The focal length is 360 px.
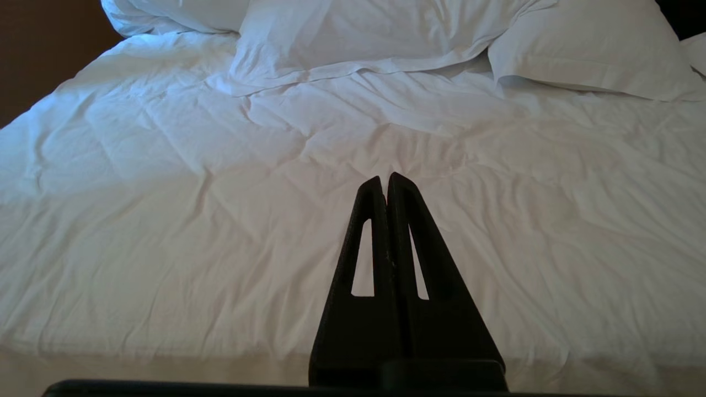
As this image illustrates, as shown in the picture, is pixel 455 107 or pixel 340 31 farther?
pixel 340 31

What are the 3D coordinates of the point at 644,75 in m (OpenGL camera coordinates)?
(0.621, 0.268, -0.758)

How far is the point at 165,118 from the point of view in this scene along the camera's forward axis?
29.40 inches

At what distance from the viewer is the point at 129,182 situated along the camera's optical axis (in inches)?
23.57

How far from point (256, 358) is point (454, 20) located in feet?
2.683

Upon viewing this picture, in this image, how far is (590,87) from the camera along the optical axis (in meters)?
0.777

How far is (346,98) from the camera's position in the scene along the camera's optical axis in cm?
79.6

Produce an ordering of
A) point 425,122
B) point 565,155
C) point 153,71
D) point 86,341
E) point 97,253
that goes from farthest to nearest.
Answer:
point 153,71
point 425,122
point 565,155
point 97,253
point 86,341

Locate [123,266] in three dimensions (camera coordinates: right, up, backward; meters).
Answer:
(-0.311, -0.088, -0.477)

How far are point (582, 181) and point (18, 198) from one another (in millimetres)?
917

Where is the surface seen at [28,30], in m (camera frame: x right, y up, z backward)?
(-1.285, 0.674, -1.394)

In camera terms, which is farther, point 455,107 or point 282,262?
point 455,107

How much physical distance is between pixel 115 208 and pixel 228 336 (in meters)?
0.302

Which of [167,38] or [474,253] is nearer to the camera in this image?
[474,253]

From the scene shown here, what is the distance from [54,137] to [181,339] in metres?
0.563

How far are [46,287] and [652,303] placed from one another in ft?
2.496

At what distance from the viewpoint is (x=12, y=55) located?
4.814 feet

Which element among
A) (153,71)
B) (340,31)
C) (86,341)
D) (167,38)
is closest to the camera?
(86,341)

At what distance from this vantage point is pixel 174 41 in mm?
1069

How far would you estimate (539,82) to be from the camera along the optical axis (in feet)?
2.626

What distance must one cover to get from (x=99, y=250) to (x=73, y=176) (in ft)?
0.678

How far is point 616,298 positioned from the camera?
1.398 ft

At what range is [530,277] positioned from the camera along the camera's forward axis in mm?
449
